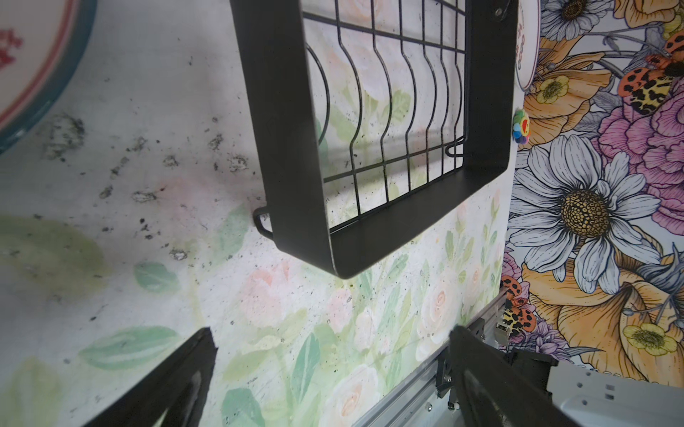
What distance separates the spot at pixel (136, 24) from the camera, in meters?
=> 0.107
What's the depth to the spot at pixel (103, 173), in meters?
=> 0.105
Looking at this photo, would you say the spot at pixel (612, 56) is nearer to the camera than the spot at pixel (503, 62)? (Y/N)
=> N
